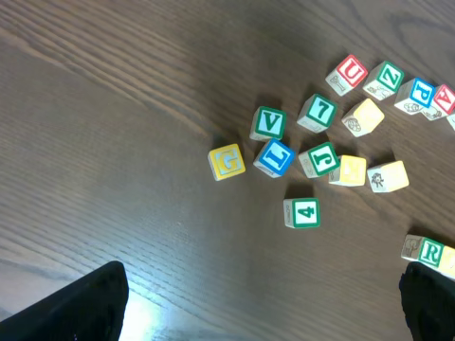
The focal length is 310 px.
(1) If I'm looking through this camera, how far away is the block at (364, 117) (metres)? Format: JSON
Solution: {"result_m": 0.349}
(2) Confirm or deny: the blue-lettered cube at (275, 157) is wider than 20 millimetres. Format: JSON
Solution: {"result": true}
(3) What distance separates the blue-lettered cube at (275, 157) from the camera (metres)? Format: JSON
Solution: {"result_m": 0.322}
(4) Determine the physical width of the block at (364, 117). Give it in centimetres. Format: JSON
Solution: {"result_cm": 4.0}
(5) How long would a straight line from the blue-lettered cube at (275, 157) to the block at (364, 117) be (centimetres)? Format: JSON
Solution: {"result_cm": 11.6}
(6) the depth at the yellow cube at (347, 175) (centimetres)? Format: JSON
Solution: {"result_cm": 33.9}
